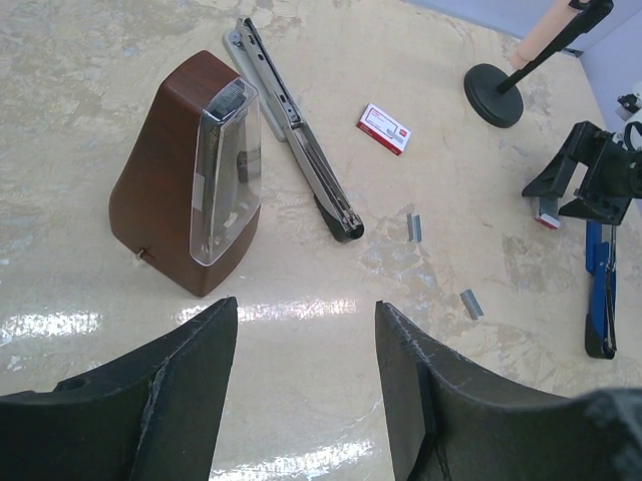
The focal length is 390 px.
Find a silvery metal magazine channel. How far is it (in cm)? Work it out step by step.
Position in the image: (244, 44)
Endpoints: (279, 139), (307, 123)
Apparent size = sqrt((307 - 279)**2 + (139 - 123)**2) = 32 px
True size ~ 3.6 cm
Distance = focal length * true size / apparent size = 390 * 3.6 / 32 = 43.9 cm
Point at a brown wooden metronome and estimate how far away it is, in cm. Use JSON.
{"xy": [186, 195], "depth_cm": 23.6}
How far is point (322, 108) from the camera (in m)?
0.483
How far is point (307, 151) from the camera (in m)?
0.424
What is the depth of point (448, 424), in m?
0.064
